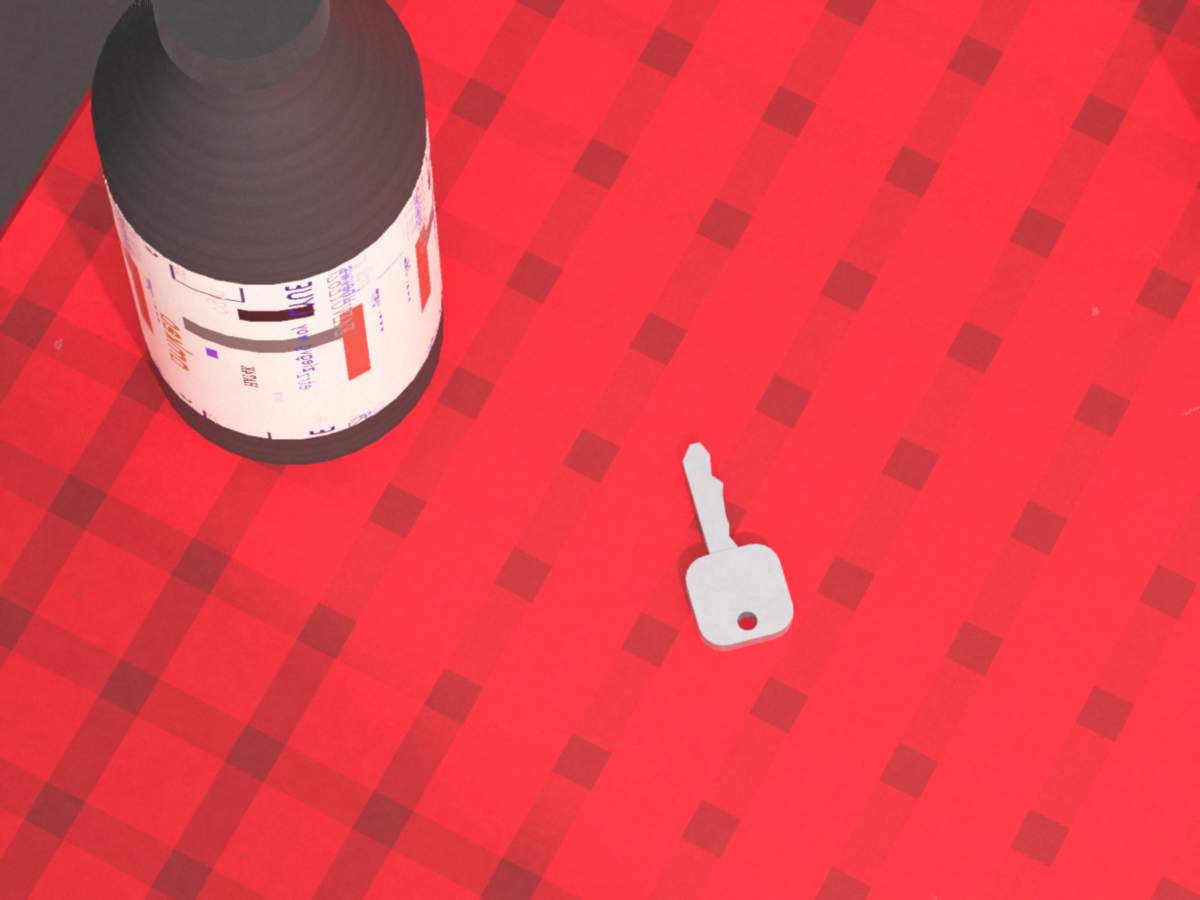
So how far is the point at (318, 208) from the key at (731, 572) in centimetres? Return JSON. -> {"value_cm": 13.8}
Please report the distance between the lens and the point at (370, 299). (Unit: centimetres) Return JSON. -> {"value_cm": 86.6}
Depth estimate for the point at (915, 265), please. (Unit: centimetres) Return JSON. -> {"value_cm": 94.5}
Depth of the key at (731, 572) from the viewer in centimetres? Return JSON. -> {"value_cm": 91.8}
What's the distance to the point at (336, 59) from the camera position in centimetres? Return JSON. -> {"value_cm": 81.3}
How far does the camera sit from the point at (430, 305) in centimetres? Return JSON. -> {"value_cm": 90.6}
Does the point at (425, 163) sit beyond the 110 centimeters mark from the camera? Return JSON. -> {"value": false}
